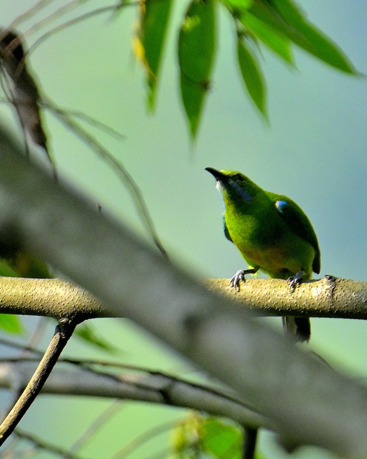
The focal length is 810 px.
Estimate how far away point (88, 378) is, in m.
0.62
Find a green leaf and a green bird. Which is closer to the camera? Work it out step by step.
Green leaf: pixel (252, 76), depth ~ 60.1 cm
Green bird: pixel (268, 236), depth ~ 75.4 cm
Compare the depths: 60.1 < 75.4
Answer: green leaf
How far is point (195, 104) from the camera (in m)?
0.61
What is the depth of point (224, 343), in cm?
29.6
